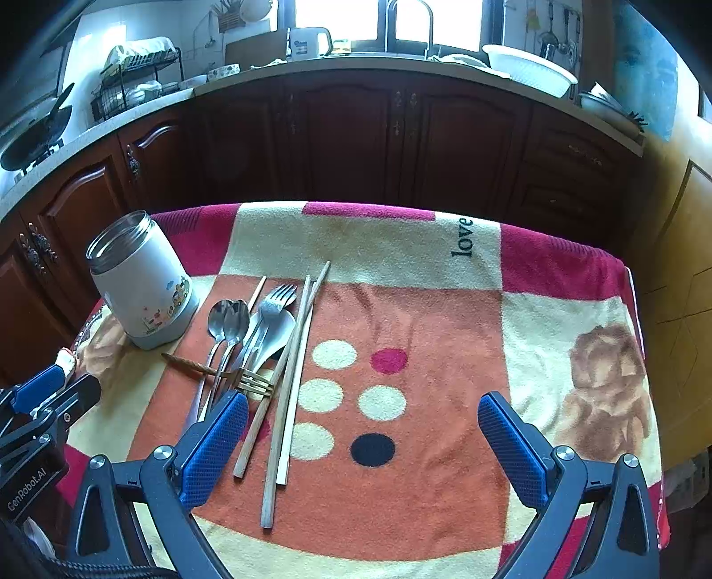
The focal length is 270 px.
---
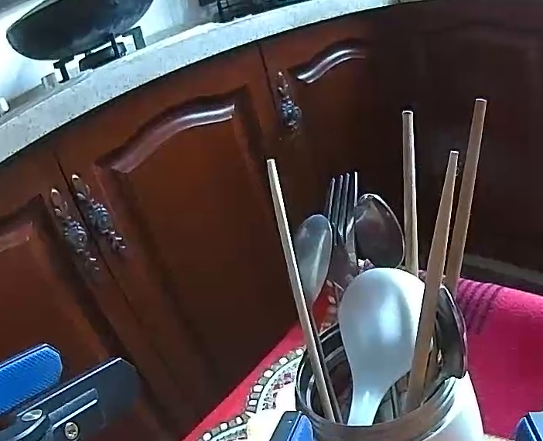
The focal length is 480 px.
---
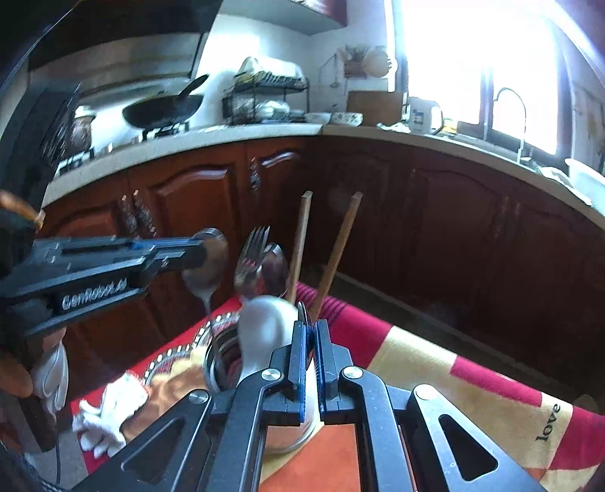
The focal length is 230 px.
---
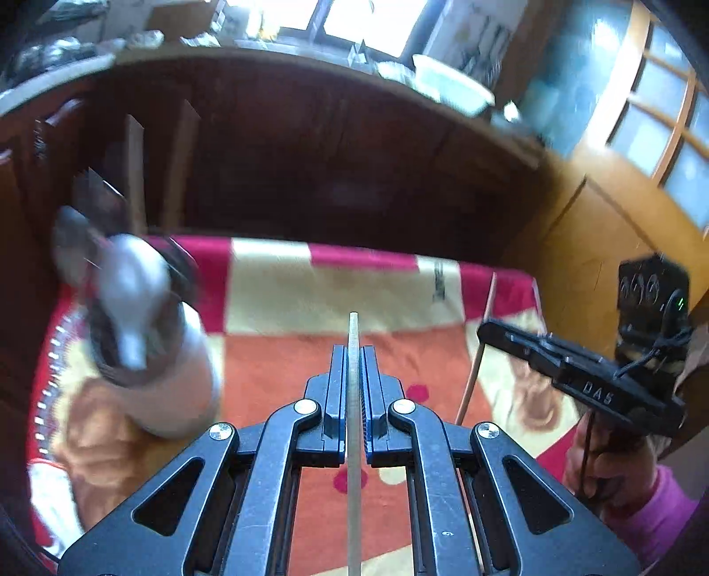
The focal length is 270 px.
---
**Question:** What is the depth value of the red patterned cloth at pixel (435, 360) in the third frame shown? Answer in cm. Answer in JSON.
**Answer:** {"value_cm": 23.0}

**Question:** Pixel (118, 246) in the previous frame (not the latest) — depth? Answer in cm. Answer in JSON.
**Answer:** {"value_cm": 12.7}

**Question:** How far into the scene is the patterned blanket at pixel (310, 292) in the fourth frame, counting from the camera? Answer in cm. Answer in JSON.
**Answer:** {"value_cm": 32.6}

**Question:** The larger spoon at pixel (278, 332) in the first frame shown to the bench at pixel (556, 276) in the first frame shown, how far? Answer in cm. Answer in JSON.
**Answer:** {"value_cm": 33.5}

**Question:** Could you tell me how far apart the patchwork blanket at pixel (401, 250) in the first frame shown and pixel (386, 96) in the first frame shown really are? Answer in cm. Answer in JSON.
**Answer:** {"value_cm": 70.4}

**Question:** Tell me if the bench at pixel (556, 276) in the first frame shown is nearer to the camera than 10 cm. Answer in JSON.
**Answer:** {"value": false}

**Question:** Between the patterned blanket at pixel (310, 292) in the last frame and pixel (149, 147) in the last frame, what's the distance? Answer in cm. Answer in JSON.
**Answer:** {"value_cm": 87.6}

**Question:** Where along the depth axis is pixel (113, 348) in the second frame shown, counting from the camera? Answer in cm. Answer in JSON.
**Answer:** {"value_cm": 74.2}

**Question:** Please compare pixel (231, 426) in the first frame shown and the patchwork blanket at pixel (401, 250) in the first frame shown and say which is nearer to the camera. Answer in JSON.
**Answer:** {"value": "pixel (231, 426) in the first frame shown"}

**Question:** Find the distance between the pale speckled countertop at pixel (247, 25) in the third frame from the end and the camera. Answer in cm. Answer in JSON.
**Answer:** {"value_cm": 78.0}

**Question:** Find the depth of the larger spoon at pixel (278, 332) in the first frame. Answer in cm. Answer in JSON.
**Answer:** {"value_cm": 25.6}

